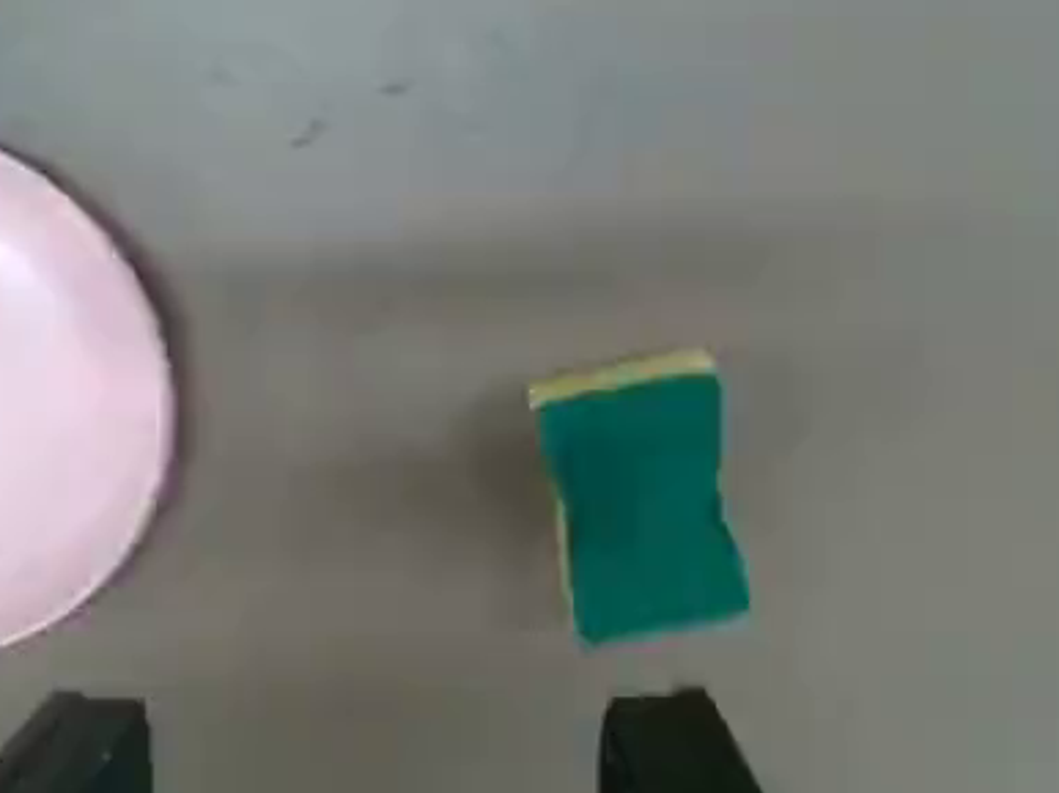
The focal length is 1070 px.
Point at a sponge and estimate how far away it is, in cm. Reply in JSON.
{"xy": [626, 429], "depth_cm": 39.4}
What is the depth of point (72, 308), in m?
0.391
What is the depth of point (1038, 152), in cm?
40.2
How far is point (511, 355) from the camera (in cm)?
40.9
